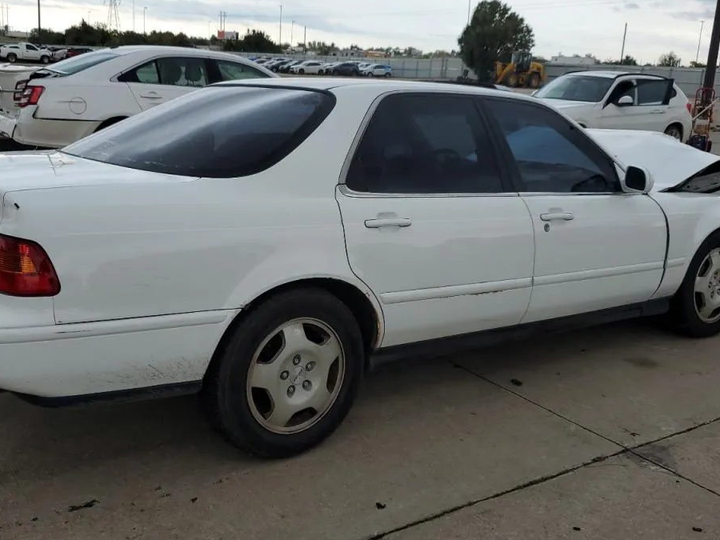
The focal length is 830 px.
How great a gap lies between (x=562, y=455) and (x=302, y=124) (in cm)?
179

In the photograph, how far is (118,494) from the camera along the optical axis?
305 centimetres

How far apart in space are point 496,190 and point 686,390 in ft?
5.07

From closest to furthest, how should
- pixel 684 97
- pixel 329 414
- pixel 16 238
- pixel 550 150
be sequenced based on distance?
pixel 16 238, pixel 329 414, pixel 550 150, pixel 684 97

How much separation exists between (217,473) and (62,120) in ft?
21.8

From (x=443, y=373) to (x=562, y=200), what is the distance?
1.11m

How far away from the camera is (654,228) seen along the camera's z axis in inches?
181

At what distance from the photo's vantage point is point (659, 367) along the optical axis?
4719mm

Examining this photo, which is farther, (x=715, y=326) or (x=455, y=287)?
(x=715, y=326)

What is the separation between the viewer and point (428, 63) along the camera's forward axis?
260 ft

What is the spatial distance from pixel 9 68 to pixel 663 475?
8.78 metres

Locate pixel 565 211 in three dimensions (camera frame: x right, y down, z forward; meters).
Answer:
(1.01, -0.29, 4.12)

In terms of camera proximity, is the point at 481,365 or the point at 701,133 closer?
the point at 481,365

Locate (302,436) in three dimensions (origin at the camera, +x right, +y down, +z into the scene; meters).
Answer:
(-0.24, 0.69, 3.38)

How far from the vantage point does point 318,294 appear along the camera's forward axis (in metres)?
3.27

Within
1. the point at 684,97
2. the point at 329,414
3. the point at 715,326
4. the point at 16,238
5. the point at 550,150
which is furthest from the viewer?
the point at 684,97

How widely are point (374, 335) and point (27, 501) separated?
1.52m

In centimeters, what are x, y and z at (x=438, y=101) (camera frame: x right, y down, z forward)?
(36, -78, 385)

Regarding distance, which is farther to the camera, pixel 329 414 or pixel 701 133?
pixel 701 133

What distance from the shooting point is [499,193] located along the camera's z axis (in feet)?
12.8

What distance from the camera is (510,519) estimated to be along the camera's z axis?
303 cm

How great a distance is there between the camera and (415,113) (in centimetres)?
375

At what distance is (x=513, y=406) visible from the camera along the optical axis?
406 cm
